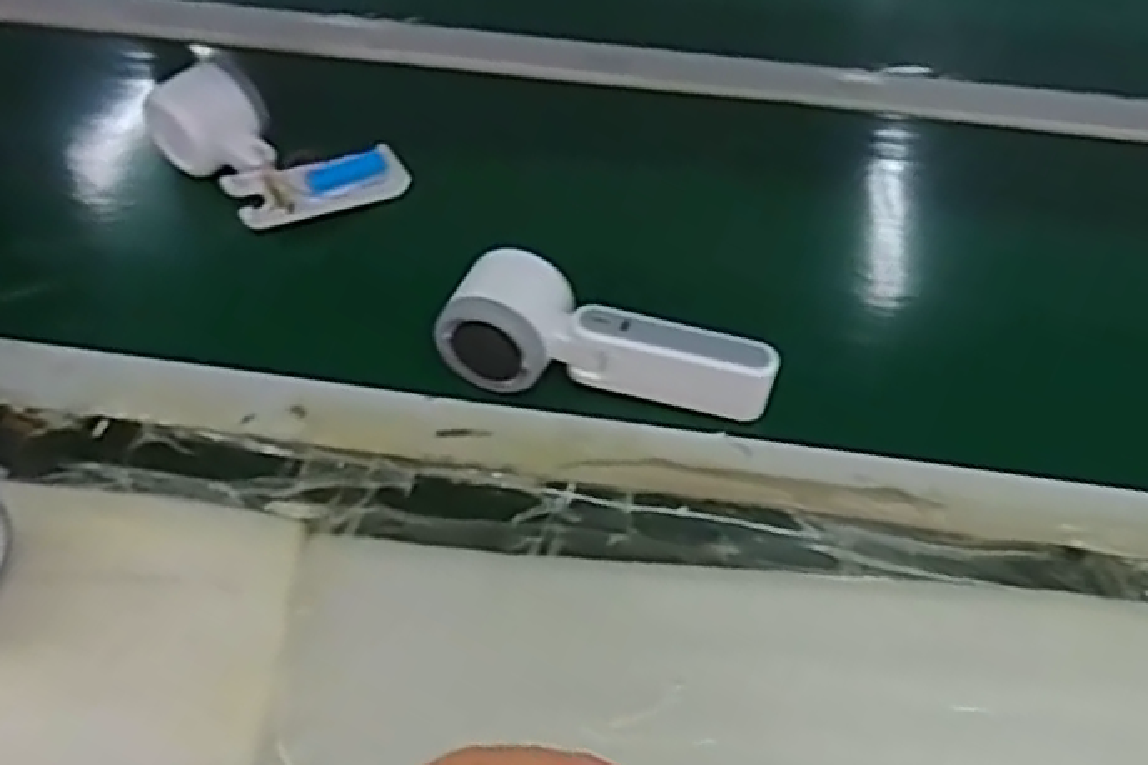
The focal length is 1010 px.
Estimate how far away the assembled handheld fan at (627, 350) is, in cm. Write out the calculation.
Edges: (450, 298), (757, 420)
True size ≈ 16.8 cm
Apparent size = √((757 − 450)² + (420 − 298)²) = 330 px
Depth = focal length × true size ÷ apparent size = 1010 × 16.8 ÷ 330 = 51.4 cm
